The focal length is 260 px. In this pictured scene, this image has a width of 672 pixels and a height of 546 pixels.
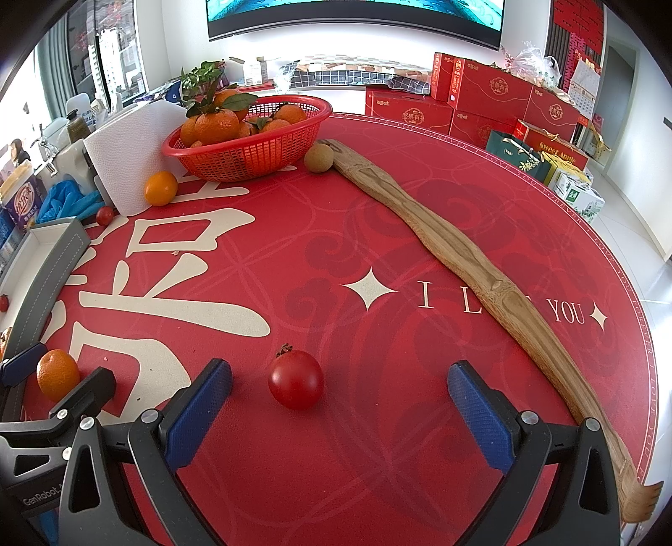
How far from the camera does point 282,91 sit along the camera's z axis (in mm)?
1092

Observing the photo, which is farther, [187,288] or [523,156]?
[523,156]

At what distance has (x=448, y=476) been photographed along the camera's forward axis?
0.082 meters

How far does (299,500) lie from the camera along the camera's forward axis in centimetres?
7.8

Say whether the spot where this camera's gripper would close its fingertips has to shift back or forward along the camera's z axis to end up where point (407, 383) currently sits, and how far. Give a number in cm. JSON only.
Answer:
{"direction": "back", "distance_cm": 2.1}

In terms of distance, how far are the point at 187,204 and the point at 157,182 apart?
38mm

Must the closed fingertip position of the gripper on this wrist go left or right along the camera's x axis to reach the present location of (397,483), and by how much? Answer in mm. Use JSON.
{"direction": "right", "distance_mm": 23}

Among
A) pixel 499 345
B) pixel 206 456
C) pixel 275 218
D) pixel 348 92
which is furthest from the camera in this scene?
pixel 348 92

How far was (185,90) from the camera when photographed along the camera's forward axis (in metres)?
1.079

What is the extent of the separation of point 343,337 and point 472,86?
1304 millimetres

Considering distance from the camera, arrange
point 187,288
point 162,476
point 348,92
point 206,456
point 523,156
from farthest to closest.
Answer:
point 348,92 > point 523,156 > point 187,288 > point 206,456 > point 162,476

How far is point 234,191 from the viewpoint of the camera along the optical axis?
0.199m

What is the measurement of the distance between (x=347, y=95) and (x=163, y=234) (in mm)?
1352

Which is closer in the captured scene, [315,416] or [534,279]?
[315,416]

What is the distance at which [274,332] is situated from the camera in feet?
0.406

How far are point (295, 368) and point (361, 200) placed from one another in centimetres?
13.9

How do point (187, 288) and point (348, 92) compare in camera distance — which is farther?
point (348, 92)

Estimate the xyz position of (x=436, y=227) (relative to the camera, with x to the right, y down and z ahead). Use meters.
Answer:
(0.064, -0.040, 0.158)

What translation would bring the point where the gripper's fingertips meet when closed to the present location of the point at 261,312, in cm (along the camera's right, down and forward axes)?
(-4.1, -2.3, 0.1)

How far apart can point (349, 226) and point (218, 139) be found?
0.139 metres

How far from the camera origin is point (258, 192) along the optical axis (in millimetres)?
196

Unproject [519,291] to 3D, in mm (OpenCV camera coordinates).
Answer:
(108, 2, 128)

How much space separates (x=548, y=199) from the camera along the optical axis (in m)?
0.216

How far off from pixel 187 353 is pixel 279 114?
0.228 metres

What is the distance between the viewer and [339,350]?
0.389ft

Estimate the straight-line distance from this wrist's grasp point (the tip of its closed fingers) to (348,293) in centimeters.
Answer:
3.4

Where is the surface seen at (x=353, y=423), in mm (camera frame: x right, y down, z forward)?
(6, 57, 98)
